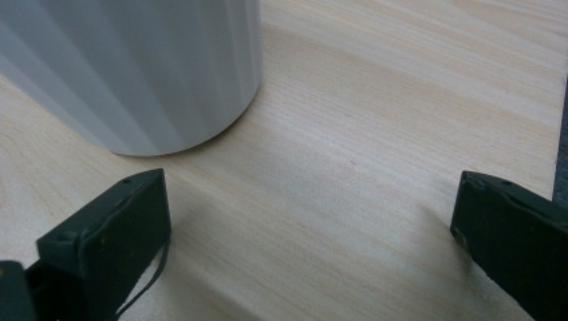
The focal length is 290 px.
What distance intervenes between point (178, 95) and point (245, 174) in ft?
0.123

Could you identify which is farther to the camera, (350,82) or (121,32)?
(350,82)

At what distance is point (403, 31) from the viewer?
0.144m

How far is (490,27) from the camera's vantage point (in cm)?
14.5

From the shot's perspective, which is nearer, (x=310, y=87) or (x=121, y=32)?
(x=121, y=32)

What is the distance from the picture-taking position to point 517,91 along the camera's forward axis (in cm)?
12.6

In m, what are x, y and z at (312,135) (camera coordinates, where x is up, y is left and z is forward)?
(0.010, -0.012, 0.115)

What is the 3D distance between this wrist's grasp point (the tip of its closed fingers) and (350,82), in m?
0.049

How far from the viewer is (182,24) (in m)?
0.068

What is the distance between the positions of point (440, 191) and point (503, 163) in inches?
1.15

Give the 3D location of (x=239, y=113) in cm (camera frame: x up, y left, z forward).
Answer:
(1.8, 1.7, 11.1)

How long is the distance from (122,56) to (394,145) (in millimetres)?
94

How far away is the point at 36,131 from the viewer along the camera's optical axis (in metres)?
0.117

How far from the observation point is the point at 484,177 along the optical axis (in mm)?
76

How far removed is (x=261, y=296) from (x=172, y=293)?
2.8 cm

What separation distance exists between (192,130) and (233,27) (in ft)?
0.118

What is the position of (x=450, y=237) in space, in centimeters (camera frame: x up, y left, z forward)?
(-2.6, -5.6, 9.7)

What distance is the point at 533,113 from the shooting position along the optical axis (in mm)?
120

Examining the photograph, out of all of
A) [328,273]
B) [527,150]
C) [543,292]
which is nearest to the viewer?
[543,292]

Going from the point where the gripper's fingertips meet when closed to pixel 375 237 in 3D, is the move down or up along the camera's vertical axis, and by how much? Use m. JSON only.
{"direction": "down", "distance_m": 0.019}

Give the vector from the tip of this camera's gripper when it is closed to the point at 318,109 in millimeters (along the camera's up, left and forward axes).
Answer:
(28, -6, 9)

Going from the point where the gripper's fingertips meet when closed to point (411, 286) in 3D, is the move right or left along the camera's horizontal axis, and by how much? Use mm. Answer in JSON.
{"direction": "right", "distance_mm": 31}

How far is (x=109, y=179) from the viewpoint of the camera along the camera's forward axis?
10.7cm

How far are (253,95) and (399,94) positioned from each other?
0.063 metres

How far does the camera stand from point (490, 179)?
7.4 centimetres

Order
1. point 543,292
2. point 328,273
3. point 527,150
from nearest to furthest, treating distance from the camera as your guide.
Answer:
point 543,292 < point 328,273 < point 527,150
